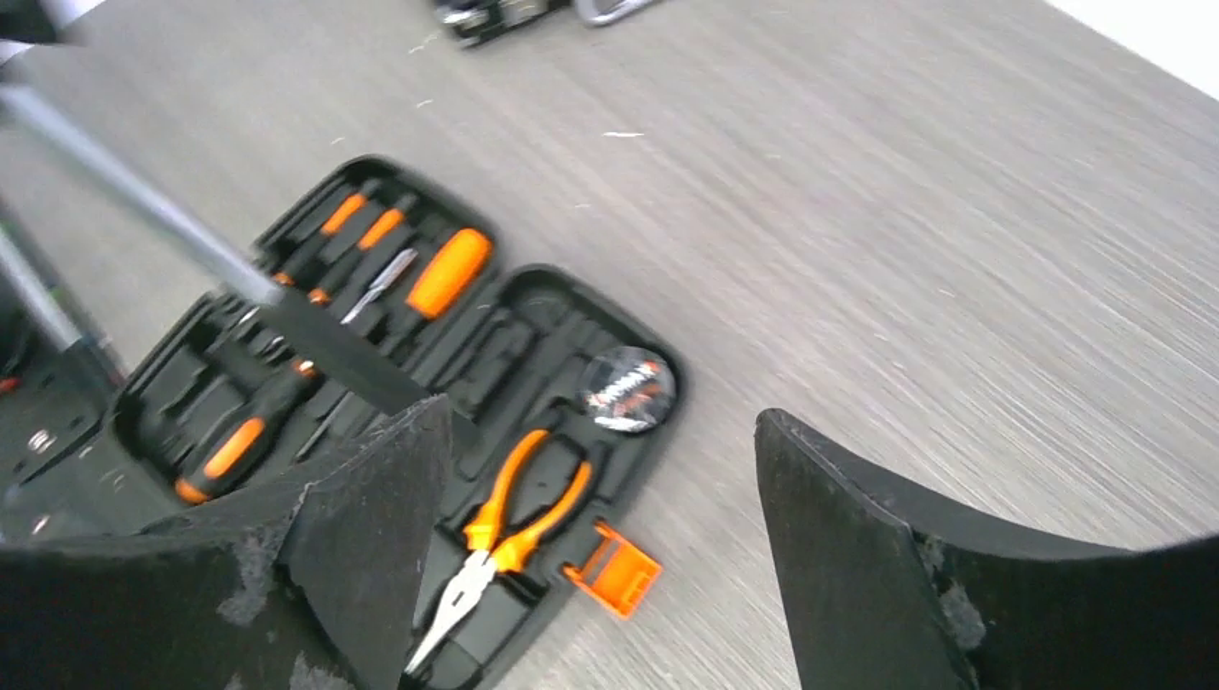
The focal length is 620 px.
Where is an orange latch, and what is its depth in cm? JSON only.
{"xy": [615, 578], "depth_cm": 35.8}
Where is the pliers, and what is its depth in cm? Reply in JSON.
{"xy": [493, 559], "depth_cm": 35.3}
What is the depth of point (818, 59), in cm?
48.3
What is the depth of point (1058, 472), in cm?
37.6
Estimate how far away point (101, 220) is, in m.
0.465
